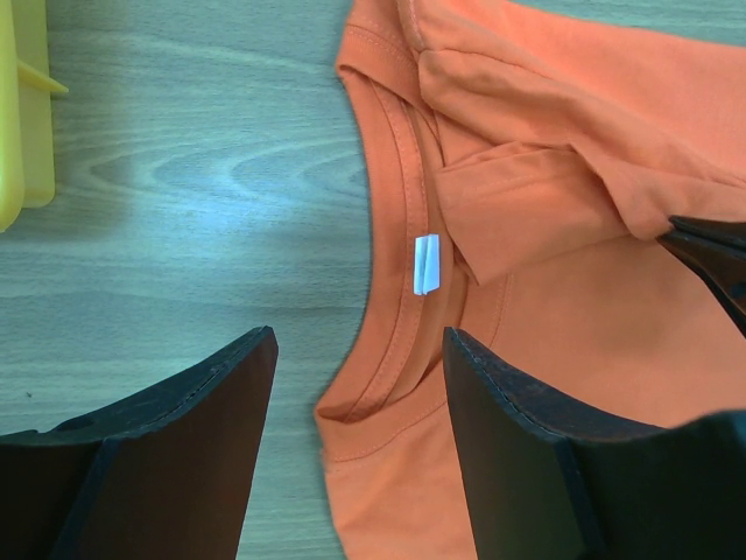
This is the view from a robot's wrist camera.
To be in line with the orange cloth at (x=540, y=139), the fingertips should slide 3.4 inches right.
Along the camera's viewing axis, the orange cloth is 8.7 inches out.
